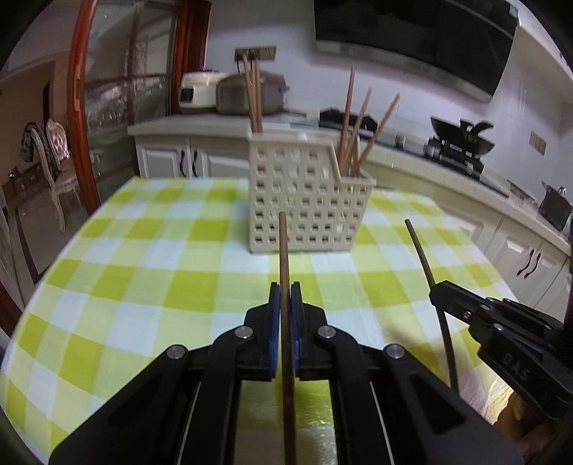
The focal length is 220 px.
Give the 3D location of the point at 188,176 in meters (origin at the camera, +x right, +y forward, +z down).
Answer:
(-0.380, 0.788, -0.230)

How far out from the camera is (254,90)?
0.234m

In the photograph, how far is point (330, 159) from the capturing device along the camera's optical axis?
0.213 meters

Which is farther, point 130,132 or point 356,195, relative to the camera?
point 130,132

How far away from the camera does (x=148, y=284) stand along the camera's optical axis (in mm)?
215

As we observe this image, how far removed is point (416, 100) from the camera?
31.41 inches

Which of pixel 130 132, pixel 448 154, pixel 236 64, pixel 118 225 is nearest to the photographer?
pixel 118 225

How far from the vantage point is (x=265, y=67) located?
94.8cm

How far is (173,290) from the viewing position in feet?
0.711

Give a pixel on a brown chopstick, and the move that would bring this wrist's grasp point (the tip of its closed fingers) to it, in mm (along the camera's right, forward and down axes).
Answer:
(284, 250), offset (-1, 22, -24)

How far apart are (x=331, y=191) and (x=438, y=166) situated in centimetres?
48.7

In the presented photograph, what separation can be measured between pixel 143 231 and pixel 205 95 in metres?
0.868

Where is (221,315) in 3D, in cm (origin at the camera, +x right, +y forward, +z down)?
(-6.3, 20.1, 7.9)

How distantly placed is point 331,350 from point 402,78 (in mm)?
1197

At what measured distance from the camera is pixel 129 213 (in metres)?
0.330

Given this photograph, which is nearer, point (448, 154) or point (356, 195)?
point (356, 195)

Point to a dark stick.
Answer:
(421, 250)

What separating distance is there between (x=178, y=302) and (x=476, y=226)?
786 millimetres

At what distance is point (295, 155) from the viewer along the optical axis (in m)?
0.208

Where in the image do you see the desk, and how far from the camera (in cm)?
[150,272], 23.1 cm
